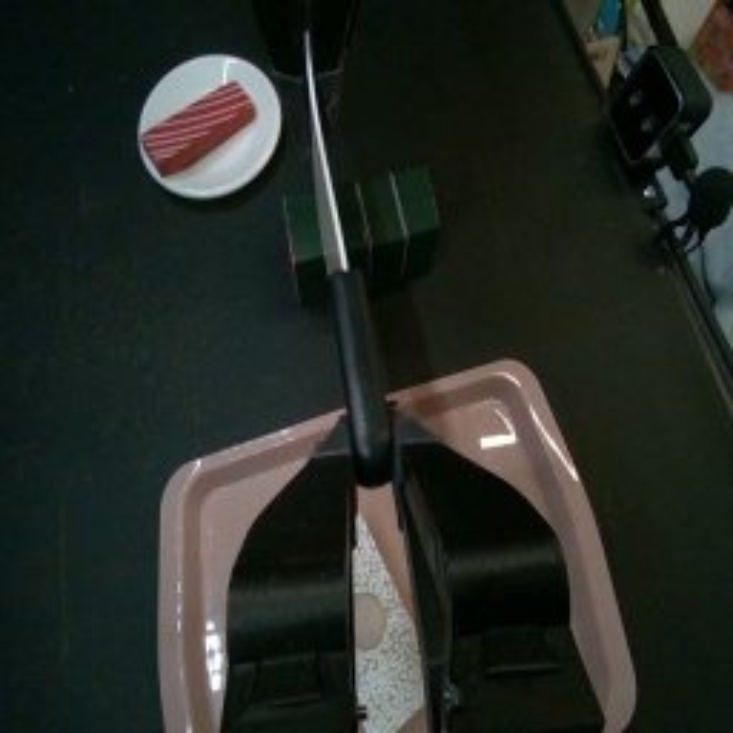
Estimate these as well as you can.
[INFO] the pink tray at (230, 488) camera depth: 24.4 cm
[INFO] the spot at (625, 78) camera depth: 33.3 cm
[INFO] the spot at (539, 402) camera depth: 25.4 cm
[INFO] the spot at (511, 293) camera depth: 29.2 cm
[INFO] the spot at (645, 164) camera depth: 32.1 cm
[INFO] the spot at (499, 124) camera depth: 33.6 cm
